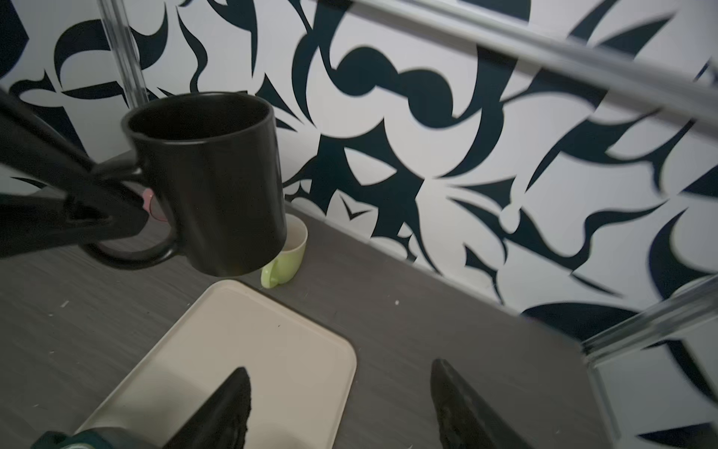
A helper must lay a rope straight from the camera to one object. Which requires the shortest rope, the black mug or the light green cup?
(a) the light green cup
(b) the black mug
(b) the black mug
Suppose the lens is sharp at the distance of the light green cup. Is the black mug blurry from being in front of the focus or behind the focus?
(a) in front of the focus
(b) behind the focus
(a) in front of the focus
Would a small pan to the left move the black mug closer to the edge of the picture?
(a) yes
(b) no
(b) no
